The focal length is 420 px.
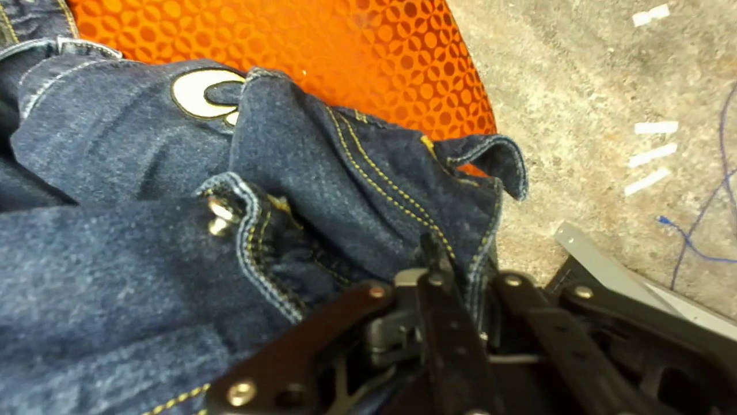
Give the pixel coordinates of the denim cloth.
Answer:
[116, 276]

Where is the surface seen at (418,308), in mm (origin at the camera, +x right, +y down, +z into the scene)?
(13, 27, 113)

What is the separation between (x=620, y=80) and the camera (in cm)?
101.4

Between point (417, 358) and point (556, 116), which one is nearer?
point (417, 358)

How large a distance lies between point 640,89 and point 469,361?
1.182 m

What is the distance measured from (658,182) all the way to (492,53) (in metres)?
0.599

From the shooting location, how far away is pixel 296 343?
0.098 meters

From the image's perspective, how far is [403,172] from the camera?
0.567 feet

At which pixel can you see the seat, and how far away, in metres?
(322, 52), 0.359 metres

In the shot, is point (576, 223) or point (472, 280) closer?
point (472, 280)

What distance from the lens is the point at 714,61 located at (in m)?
1.020

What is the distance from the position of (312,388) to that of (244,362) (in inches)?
0.66

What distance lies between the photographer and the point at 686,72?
1.023m

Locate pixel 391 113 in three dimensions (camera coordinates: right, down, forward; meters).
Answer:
(0.019, -0.086, 0.382)

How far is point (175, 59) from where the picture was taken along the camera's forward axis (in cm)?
34.7

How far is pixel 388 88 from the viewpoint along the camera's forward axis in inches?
14.76

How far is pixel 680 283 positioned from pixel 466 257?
1.454 metres

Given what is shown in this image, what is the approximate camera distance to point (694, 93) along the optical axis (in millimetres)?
1047

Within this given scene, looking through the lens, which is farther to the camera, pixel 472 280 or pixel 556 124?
pixel 556 124
